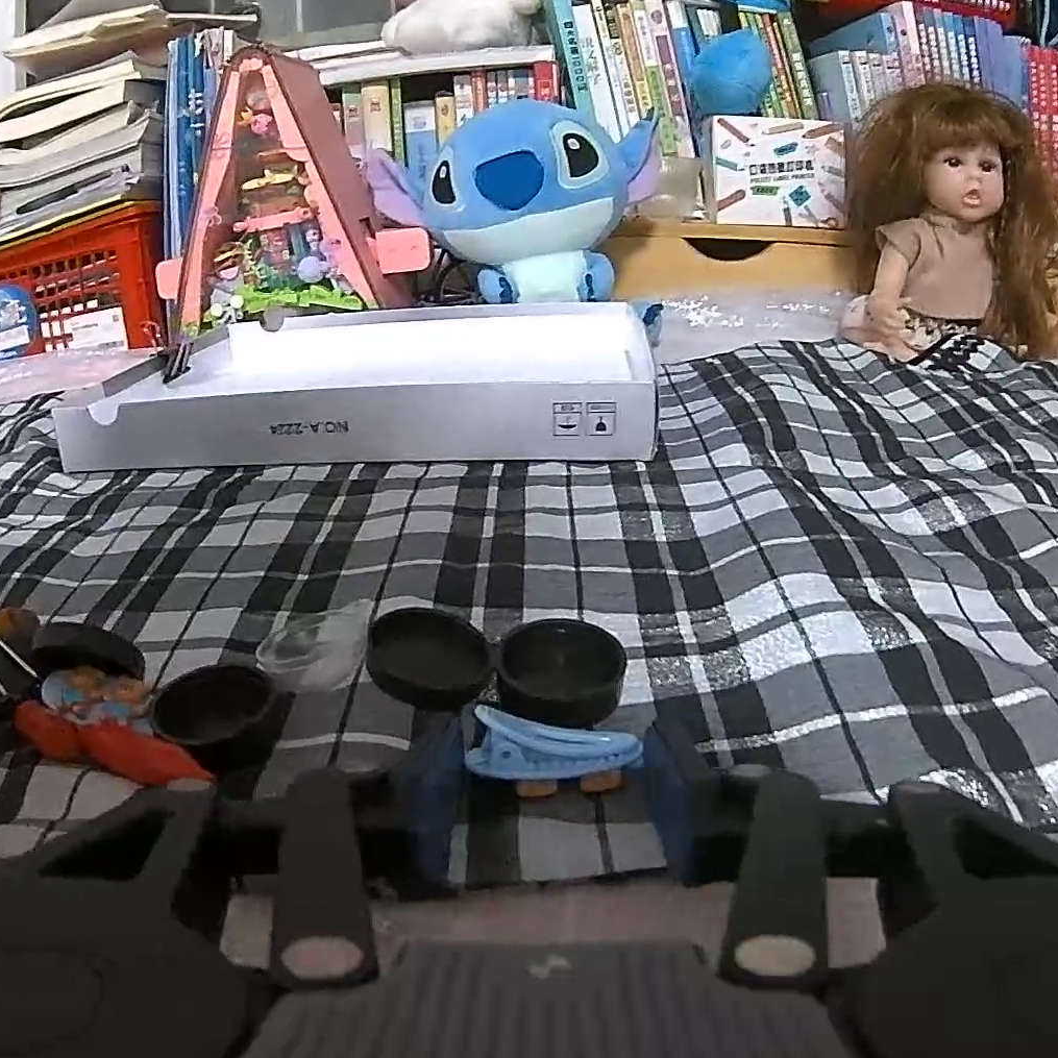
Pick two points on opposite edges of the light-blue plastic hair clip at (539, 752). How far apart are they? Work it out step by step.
Real span: about 3.0 cm
Edges: (480, 741), (624, 768)
Span in the image = sqrt((624 - 480)^2 + (768 - 741)^2) = 147 px
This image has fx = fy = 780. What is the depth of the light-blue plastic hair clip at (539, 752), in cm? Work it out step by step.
Depth = focal length * real span / span in the image = 780 * 3.0 / 147 = 15.9 cm
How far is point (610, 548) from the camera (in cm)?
26.4
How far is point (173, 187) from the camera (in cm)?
57.5
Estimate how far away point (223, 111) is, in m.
0.456
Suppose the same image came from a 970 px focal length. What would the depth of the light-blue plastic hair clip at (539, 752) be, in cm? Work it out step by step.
Depth = focal length * real span / span in the image = 970 * 3.0 / 147 = 19.8 cm
